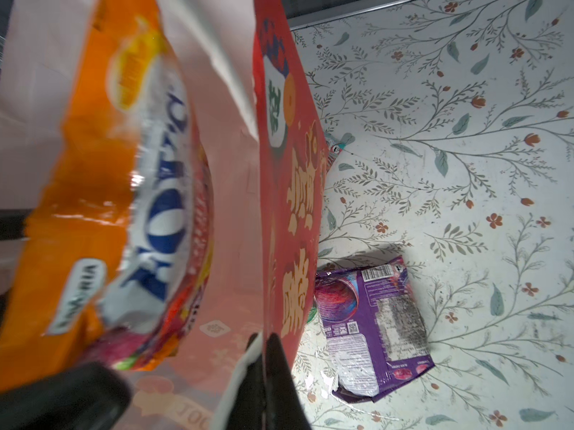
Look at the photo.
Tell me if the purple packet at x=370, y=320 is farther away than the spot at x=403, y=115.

no

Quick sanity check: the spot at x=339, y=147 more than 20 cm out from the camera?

yes

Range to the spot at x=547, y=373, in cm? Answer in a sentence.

The camera sees the spot at x=547, y=373 at a depth of 29.6 cm.

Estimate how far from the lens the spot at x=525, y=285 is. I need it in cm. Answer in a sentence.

The spot at x=525, y=285 sits 31.1 cm from the camera.

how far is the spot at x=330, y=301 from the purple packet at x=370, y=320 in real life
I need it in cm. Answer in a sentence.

The real-world distance between the purple packet at x=370, y=320 and the spot at x=330, y=301 is approximately 5.1 cm.

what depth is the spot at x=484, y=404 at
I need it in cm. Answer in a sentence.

Measured from the camera, the spot at x=484, y=404 is 30.4 cm away.

